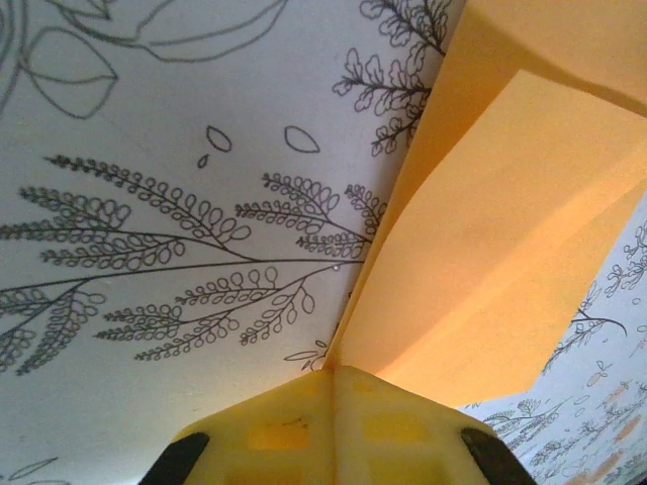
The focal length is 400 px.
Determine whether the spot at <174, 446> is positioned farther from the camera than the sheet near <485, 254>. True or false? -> False
